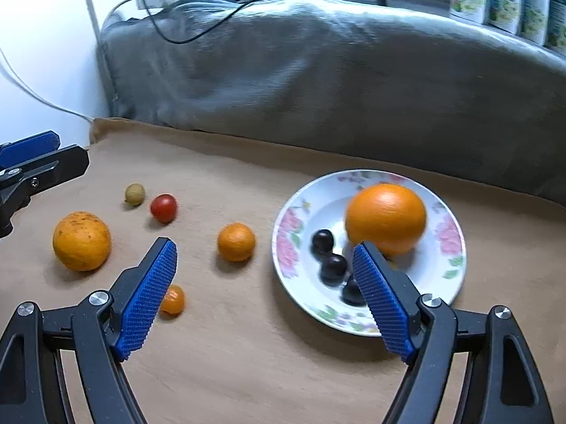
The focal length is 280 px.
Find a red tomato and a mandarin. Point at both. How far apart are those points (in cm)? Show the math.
Red tomato: at (163, 207), depth ~ 29.5 cm
Mandarin: at (235, 242), depth ~ 24.1 cm
Gap across the image ~ 9.0 cm
Depth gap = 29.5 - 24.1 = 5.4 cm
Straight-line distance = sqrt(gap across the image**2 + depth gap**2) = sqrt(9.0**2 + 5.4**2) = 10.5 cm
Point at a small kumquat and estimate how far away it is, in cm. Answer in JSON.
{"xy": [172, 300], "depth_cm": 21.1}
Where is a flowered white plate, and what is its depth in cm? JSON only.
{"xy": [451, 282], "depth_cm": 17.5}
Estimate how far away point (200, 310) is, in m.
0.218
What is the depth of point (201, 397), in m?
0.154
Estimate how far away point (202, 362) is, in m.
0.179
